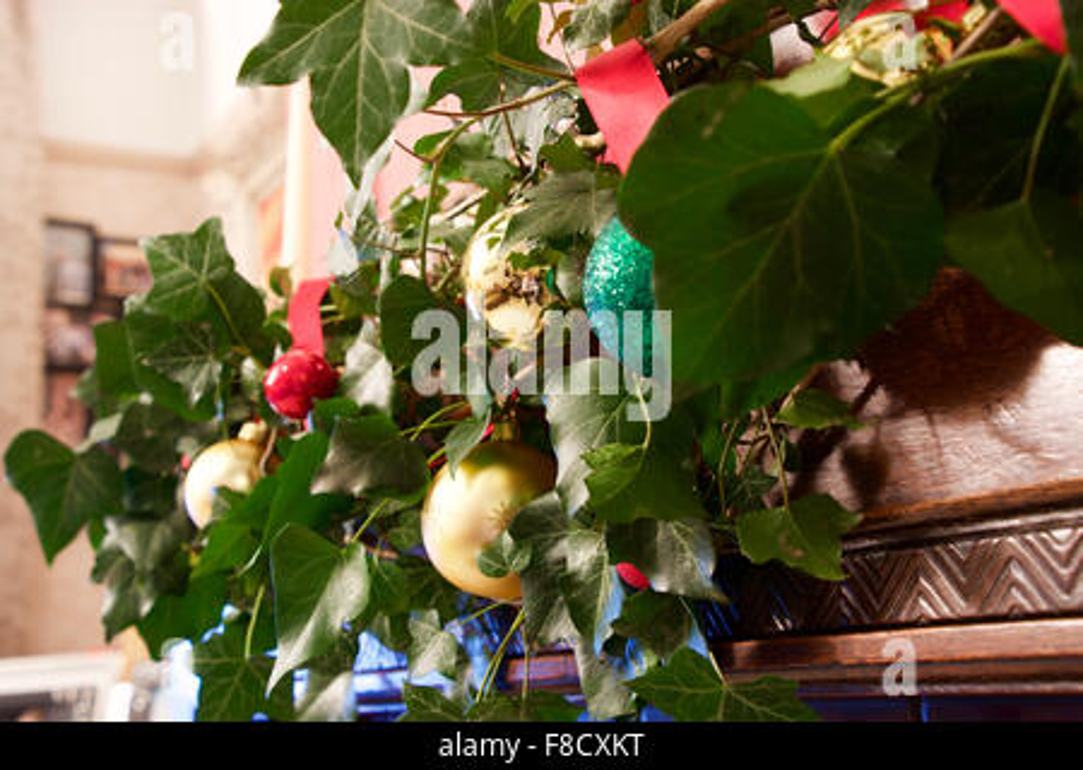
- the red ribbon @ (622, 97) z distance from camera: 18.2 in
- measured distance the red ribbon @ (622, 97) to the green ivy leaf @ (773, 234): 4.7 in
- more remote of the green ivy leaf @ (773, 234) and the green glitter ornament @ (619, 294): the green glitter ornament
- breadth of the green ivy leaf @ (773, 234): 3.4 in
